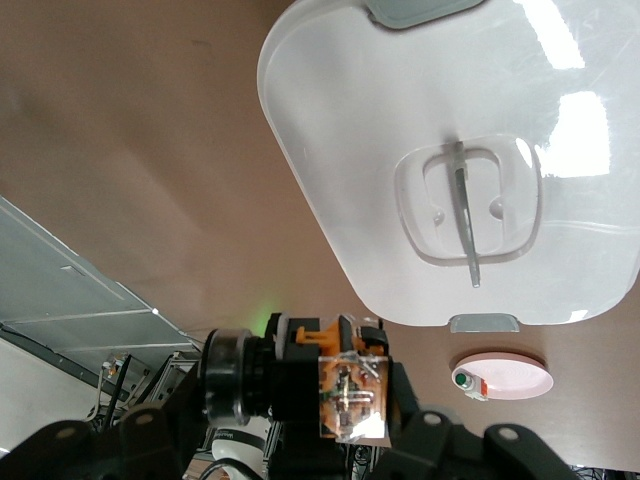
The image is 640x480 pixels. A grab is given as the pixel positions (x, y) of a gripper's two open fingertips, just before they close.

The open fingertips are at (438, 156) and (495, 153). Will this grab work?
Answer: No

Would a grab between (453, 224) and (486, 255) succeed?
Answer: No

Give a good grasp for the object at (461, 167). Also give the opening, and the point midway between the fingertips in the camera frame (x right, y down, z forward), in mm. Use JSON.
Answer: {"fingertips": [[446, 218], [488, 213]], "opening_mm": 28, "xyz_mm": [103, -20, 278]}

